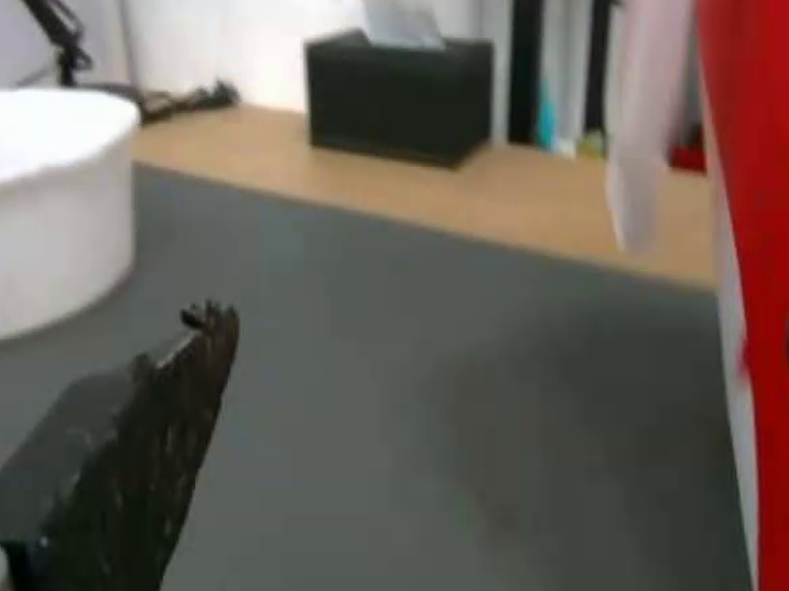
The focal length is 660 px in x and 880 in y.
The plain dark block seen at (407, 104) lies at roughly 75.3 centimeters from the camera.
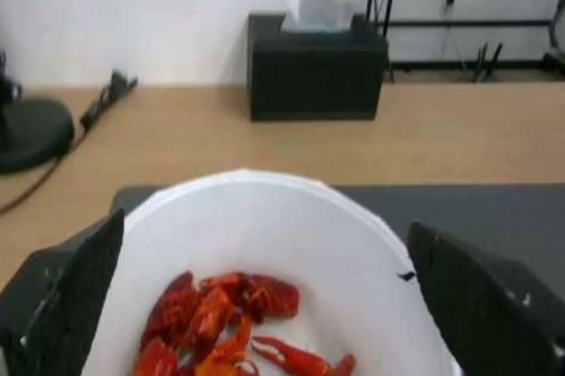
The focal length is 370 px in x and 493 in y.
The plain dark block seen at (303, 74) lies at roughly 55.2 centimeters from the camera.
